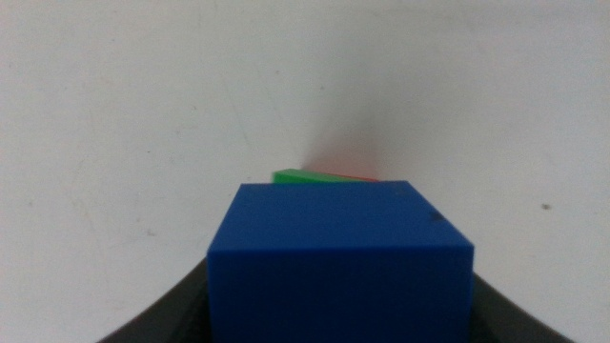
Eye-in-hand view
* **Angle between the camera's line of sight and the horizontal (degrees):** 87
